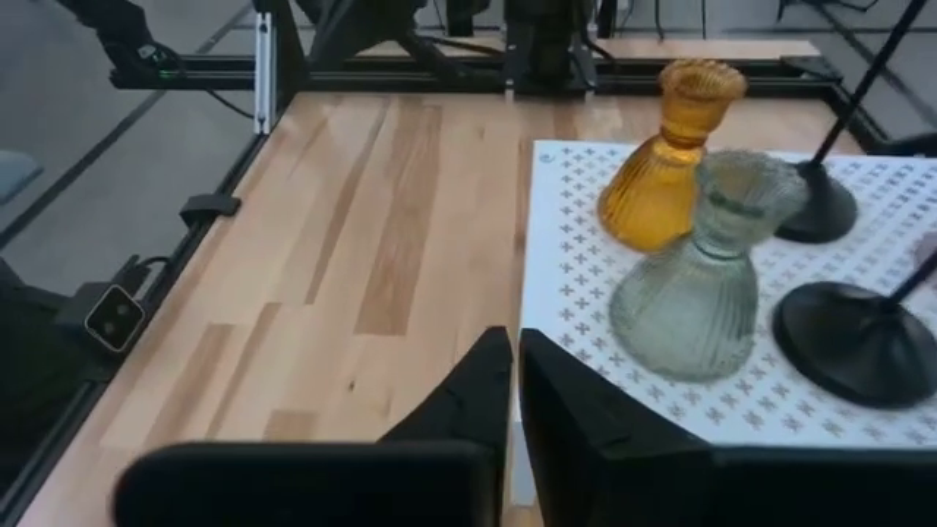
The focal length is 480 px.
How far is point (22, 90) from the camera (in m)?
2.560
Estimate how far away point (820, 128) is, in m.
0.585
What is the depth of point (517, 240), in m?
0.480
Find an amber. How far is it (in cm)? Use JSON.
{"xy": [649, 196], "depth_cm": 26.5}
